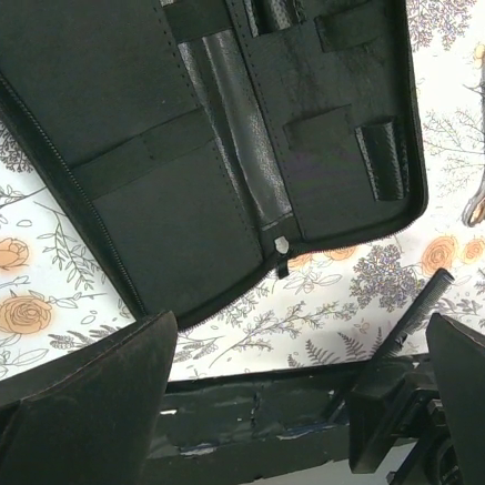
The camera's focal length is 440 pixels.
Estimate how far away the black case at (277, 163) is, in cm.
24.8
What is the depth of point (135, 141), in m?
0.227
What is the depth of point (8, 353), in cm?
26.0
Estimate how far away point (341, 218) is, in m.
0.300
